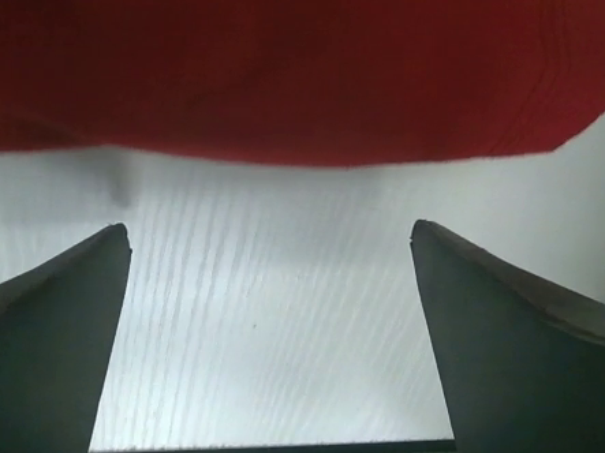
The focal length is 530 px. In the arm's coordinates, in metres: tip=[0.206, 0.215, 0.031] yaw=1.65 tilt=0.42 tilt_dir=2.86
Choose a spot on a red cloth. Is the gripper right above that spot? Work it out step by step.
Red cloth: pixel (290, 2)
Going straight down, the gripper lands at: (261, 199)
Gap right in the image ≈ 0.009 m
Gap up in the image ≈ 0.059 m
Image right, in the arm's axes = (cos(yaw), sin(yaw)) = (cos(1.65), sin(1.65)) = (-0.079, 0.997)
Image up, in the arm's axes = (-sin(yaw), cos(yaw)) = (-0.997, -0.079)
Move = gap right × image right + gap up × image up = 0.009 × (-0.079, 0.997) + 0.059 × (-0.997, -0.079) = (-0.060, 0.004) m
New position = tip + move = (0.206, 0.215) + (-0.060, 0.004) = (0.146, 0.219) m
Length of the move = √((-0.060)² + 0.004²) = 0.060 m
Lined up (within 0.02 m)? 0.060 ≥ 0.02, so no
